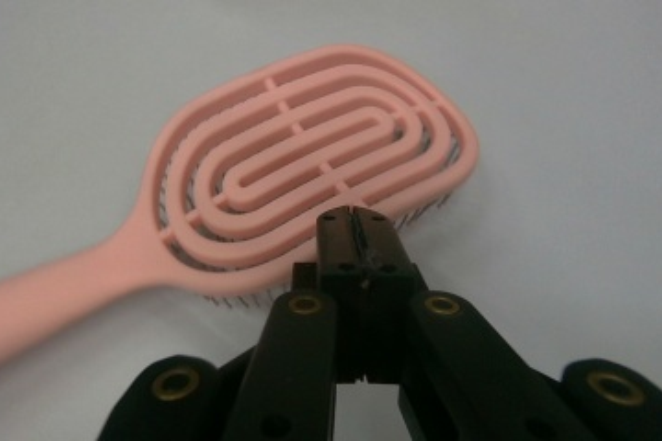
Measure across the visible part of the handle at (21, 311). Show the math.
Actual span ≈ 2.5 cm
Endpoints: (3, 279), (38, 342)
Apparent span = sqrt((38 - 3)^2 + (342 - 279)^2) = 72 px
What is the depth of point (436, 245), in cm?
15.1
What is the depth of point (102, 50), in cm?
19.6
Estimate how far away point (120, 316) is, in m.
0.140
